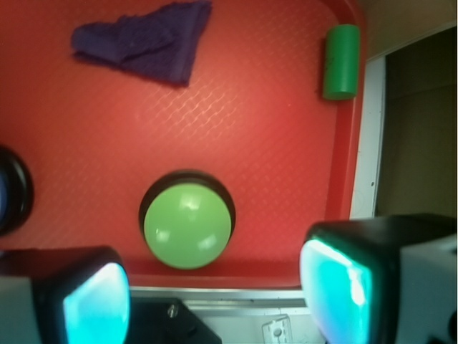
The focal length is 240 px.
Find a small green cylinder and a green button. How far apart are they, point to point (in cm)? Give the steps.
Small green cylinder: pixel (342, 37), depth ≈ 20.6 cm
Green button: pixel (188, 225), depth ≈ 19.2 cm
Offset in the image plane ≈ 21.7 cm
Depth offset = 20.6 − 19.2 = 1.4 cm
Distance = √(offset in the image plane² + depth offset²) = √(21.7² + 1.4²) = 21.7 cm
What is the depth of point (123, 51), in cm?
18.8
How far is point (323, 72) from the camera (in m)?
0.222
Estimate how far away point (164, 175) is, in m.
0.219
